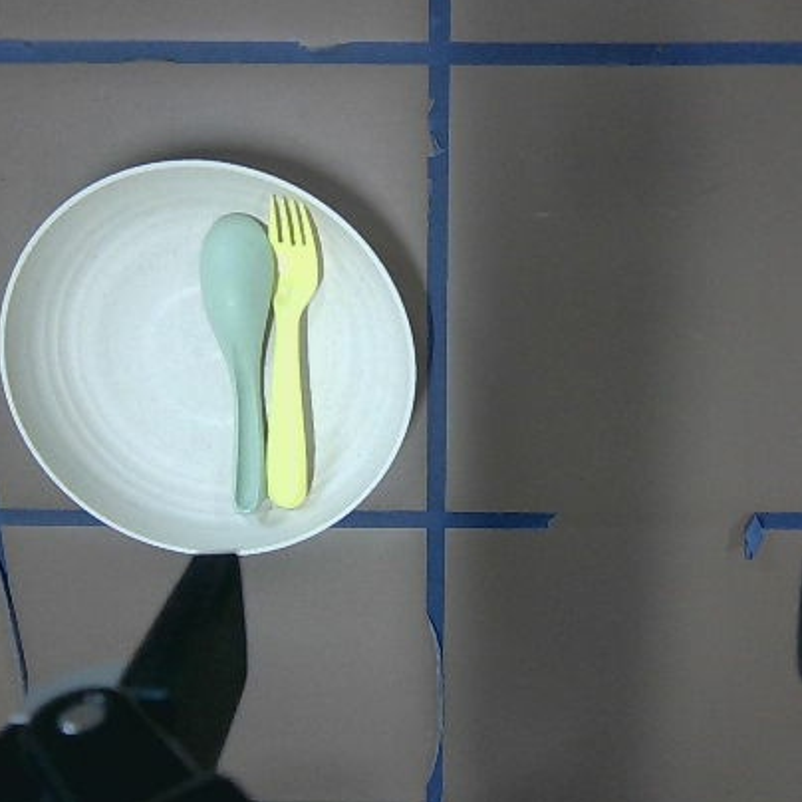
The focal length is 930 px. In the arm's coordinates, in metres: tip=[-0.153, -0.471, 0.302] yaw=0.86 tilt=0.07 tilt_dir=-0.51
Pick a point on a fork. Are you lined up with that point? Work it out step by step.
Fork: at (290, 376)
Going straight down, the gripper lands at: (480, 256)
Gap right in the image ≈ -0.095 m
Gap up in the image ≈ -0.057 m
Image right, in the arm's axes = (cos(yaw), sin(yaw)) = (cos(0.86), sin(0.86)) = (0.652, 0.758)
Image up, in the arm's axes = (-sin(yaw), cos(yaw)) = (-0.758, 0.652)
Move = gap right * image right + gap up * image up = -0.095 * (0.652, 0.758) + (-0.057) * (-0.758, 0.652) = (-0.019, -0.109) m
Target = tip + move = (-0.153, -0.471) + (-0.019, -0.109) = (-0.172, -0.580) m
Distance to move = sqrt((-0.019)^2 + (-0.109)^2) = 0.111 m
Lined up (within 0.02 m)? 0.111 >= 0.02, so no
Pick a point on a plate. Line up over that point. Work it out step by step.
Plate: at (122, 376)
Going straight down, the gripper lands at: (480, 256)
Gap right in the image ≈ -0.184 m
Gap up in the image ≈ -0.059 m
Image right, in the arm's axes = (cos(yaw), sin(yaw)) = (cos(0.86), sin(0.86)) = (0.652, 0.758)
Image up, in the arm's axes = (-sin(yaw), cos(yaw)) = (-0.758, 0.652)
Move = gap right * image right + gap up * image up = -0.184 * (0.652, 0.758) + (-0.059) * (-0.758, 0.652) = (-0.075, -0.178) m
Target = tip + move = (-0.153, -0.471) + (-0.075, -0.178) = (-0.228, -0.649) m
Distance to move = sqrt((-0.075)^2 + (-0.178)^2) = 0.193 m
Lined up before the move (within 0.02 m)? 0.193 >= 0.02, so no
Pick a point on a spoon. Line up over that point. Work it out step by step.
Spoon: at (239, 334)
Going straight down, the gripper lands at: (480, 256)
Gap right in the image ≈ -0.117 m
Gap up in the image ≈ -0.034 m
Image right, in the arm's axes = (cos(yaw), sin(yaw)) = (cos(0.86), sin(0.86)) = (0.652, 0.758)
Image up, in the arm's axes = (-sin(yaw), cos(yaw)) = (-0.758, 0.652)
Move = gap right * image right + gap up * image up = -0.117 * (0.652, 0.758) + (-0.034) * (-0.758, 0.652) = (-0.051, -0.111) m
Target = tip + move = (-0.153, -0.471) + (-0.051, -0.111) = (-0.204, -0.582) m
Distance to move = sqrt((-0.051)^2 + (-0.111)^2) = 0.122 m
Lined up before the move (within 0.02 m)? 0.122 >= 0.02, so no
